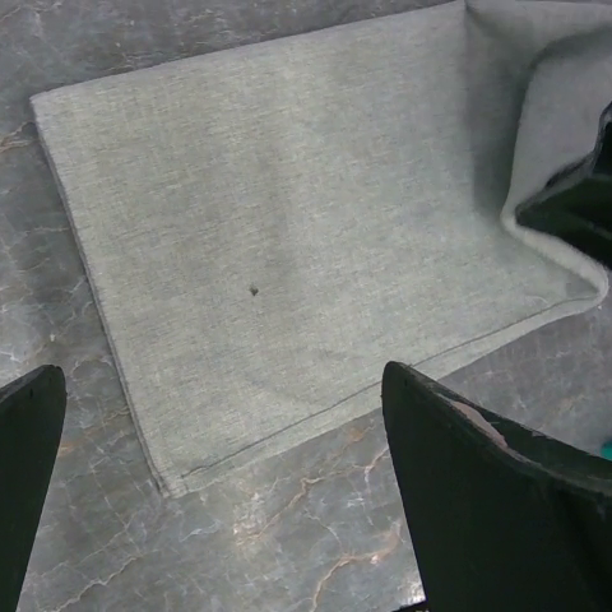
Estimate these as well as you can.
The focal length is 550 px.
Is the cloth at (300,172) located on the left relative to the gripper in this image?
no

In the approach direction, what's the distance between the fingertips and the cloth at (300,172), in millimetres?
209

